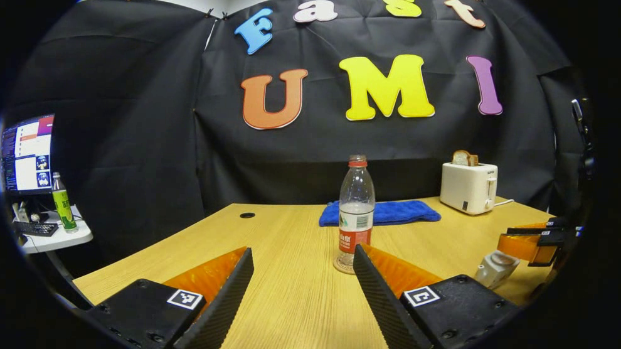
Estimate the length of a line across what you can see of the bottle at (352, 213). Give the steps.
Real size ≈ 5.4 cm
Edge pixels: (339, 212), (373, 216)
Size in the image = sqrt((373 - 339)^2 + (216 - 212)^2) = 34 px
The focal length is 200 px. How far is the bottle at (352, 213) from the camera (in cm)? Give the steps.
Distance = focal length * real size / size in the image = 200 * 5.4 / 34 = 31.8 cm
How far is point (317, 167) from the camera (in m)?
0.697
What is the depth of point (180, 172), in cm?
72.4
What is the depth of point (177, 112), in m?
0.713
